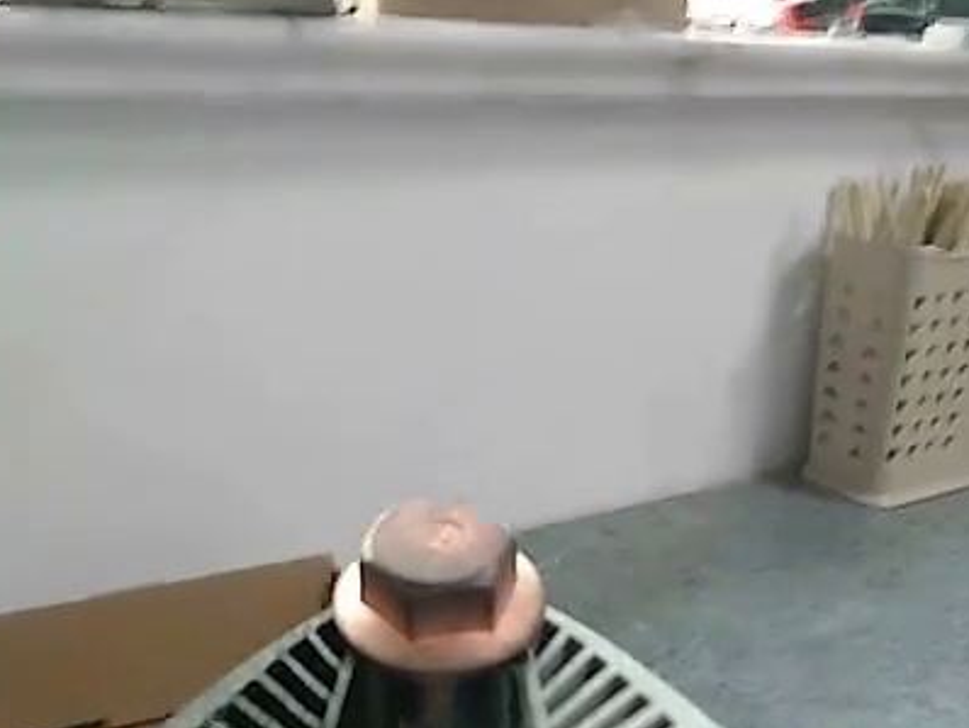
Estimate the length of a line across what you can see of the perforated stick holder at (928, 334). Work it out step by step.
Real span ≈ 15.7 cm
Edges: (921, 497), (946, 252)
Apparent span = √((946 - 921)² + (497 - 252)²) = 246 px
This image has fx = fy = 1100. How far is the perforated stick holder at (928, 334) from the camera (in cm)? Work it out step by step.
Distance from the camera = focal length · real span / apparent span = 1100 · 15.7 / 246 = 70.2 cm
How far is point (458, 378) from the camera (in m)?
0.59
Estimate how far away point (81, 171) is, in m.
0.46
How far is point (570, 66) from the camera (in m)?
0.53
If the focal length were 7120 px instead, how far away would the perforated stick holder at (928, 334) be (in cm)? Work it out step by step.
Distance from the camera = focal length · real span / apparent span = 7120 · 15.7 / 246 = 454.4 cm
